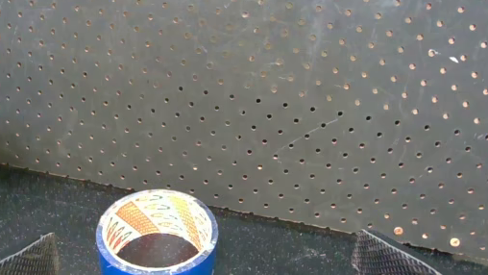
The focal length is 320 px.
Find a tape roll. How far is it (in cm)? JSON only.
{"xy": [158, 223], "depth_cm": 28.8}
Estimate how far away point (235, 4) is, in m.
0.296
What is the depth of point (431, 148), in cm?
29.5
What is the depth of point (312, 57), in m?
0.295
